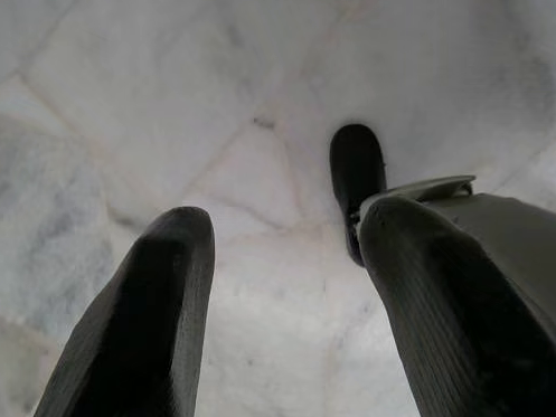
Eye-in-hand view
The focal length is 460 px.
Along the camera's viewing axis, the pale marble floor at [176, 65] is six hundred sixty-four millimetres out.
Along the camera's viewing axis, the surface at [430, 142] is six hundred forty-three millimetres out.
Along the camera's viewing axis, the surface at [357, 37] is six hundred thirty-one millimetres out.
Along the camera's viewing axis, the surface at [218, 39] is six hundred fifty-one millimetres out.
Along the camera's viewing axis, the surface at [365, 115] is six hundred forty-six millimetres out.
